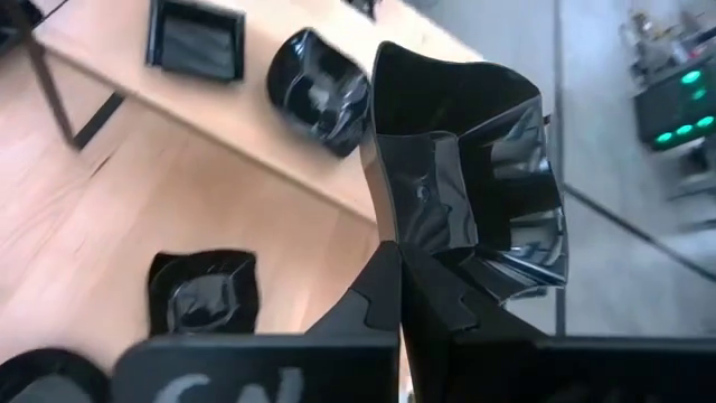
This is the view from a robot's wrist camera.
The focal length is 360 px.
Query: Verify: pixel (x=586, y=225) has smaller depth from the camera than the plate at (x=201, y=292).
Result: No.
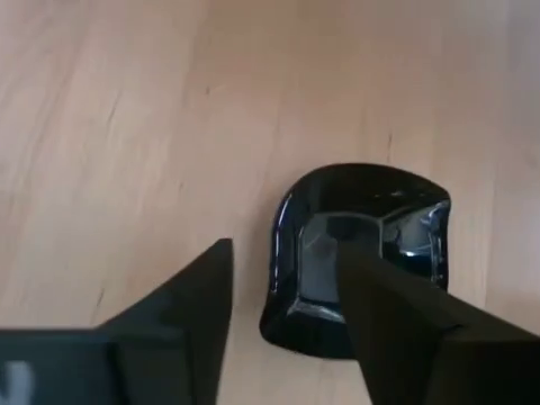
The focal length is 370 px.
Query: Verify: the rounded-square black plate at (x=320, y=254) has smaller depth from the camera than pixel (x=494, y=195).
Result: Yes.
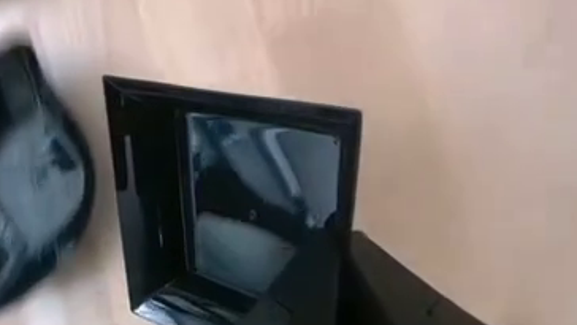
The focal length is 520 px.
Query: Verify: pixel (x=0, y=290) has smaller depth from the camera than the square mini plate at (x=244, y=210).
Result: No.
